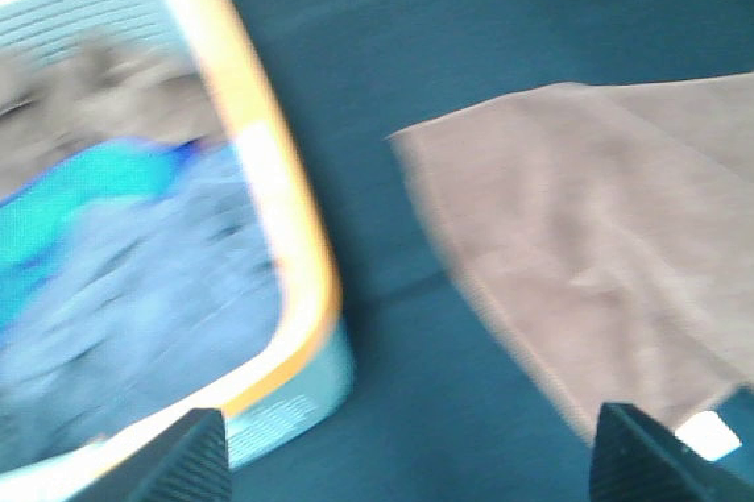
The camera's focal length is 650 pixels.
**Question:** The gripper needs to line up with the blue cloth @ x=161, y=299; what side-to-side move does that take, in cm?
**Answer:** Probably 16.0 centimetres left.

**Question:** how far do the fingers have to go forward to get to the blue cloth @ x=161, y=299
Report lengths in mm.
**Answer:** Roughly 302 millimetres.

